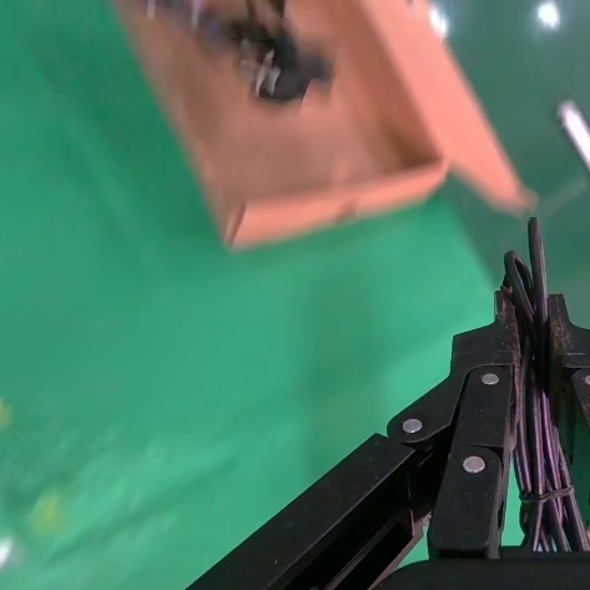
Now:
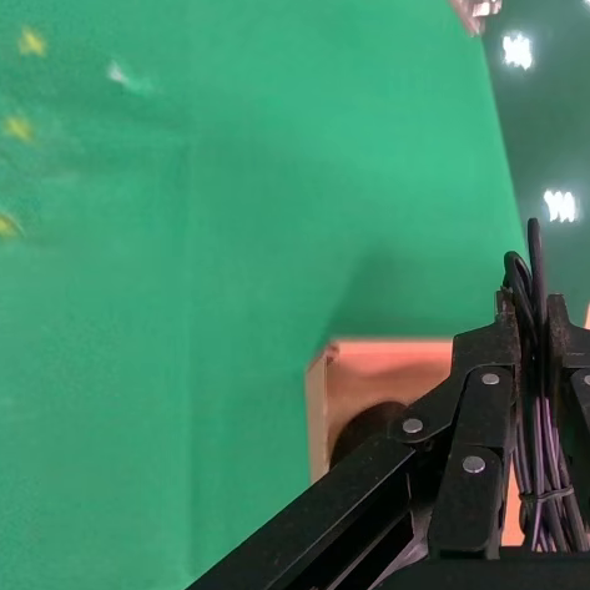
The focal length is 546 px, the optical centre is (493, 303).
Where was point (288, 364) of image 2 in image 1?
[121, 34]
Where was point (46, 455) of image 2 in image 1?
out of view
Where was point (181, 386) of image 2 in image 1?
[30, 43]
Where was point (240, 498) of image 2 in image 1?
[112, 120]
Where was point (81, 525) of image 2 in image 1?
out of view
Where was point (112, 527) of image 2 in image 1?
[14, 131]
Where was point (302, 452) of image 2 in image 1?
[154, 94]
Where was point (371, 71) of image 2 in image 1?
out of view
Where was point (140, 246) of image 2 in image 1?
out of view
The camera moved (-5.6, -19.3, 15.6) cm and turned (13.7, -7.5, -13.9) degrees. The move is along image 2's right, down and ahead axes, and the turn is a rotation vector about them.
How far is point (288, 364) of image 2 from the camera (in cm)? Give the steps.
In image 1: (121, 34)
Lens distortion: small
Without the rotation = (121, 34) rotated by (-13.7, 7.5, 13.9) degrees = (293, 133)
Parallax in y = 133 - 364 = -231 px
Pixels from centre = 133 - 303 = -170 px
Depth = (focal length * move down - pixels from centre * move ahead) / parallax = (546 * (-19.3) - (-170) * 15.6) / (-231) = (-10537.8 - (-2652)) / (-231) = -7885.8 / (-231) = 34.1 cm
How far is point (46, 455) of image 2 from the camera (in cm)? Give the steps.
In image 1: out of view, so can't triangulate
Depth by eye ≈ 25.0 cm
